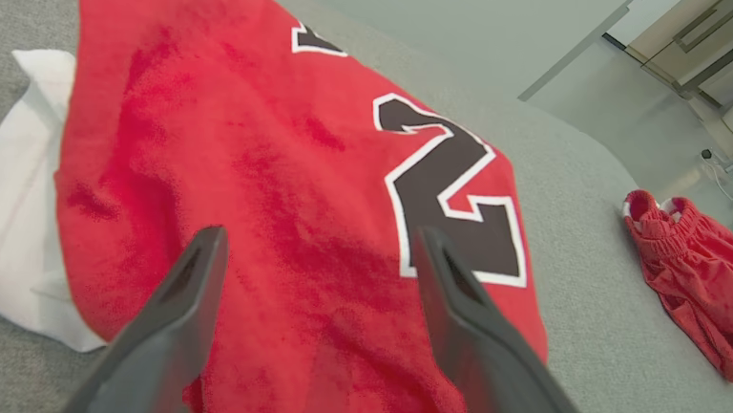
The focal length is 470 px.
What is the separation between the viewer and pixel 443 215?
131mm

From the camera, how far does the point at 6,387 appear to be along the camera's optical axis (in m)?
0.112

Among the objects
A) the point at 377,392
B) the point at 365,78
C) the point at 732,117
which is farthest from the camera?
the point at 732,117

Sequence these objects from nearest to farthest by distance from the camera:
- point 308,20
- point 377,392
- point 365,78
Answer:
point 377,392, point 365,78, point 308,20

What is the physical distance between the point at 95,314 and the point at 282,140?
0.061 metres

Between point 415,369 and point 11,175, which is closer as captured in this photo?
point 415,369

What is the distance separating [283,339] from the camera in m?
0.109

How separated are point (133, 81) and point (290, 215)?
1.93 inches

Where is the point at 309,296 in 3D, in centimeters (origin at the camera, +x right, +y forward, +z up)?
(-1.4, 11.4, -2.2)

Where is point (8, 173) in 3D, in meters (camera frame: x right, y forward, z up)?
(-0.115, 0.135, 0.011)

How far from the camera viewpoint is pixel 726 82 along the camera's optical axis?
366.2 centimetres

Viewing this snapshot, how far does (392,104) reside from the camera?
0.516 ft

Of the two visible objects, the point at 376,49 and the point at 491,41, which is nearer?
the point at 376,49

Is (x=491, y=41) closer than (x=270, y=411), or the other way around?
(x=270, y=411)

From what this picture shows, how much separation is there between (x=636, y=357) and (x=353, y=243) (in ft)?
0.997

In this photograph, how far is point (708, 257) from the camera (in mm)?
441

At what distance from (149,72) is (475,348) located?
9.5 centimetres

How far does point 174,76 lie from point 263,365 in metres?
0.074

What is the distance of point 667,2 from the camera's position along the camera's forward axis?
10.278 ft

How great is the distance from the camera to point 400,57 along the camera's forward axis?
0.391 meters

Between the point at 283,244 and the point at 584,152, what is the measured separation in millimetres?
502

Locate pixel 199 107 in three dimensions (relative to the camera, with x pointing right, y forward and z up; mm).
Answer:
(-42, 113, 25)

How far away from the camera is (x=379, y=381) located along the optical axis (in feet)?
0.384
